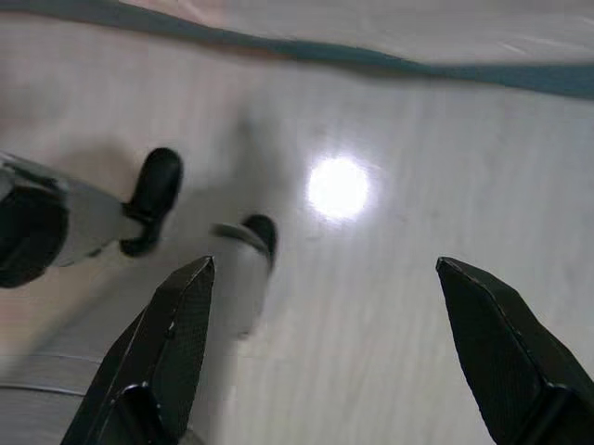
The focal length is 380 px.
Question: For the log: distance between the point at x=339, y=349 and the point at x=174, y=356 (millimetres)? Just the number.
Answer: 605

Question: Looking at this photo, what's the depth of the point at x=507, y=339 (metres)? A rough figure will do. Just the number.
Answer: 0.08

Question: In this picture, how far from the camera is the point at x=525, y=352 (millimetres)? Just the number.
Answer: 71

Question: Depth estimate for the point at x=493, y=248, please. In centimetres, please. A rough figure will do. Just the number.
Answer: 60

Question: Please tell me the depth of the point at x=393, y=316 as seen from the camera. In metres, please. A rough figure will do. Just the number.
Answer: 0.64

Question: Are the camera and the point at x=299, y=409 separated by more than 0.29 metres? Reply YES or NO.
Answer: YES.

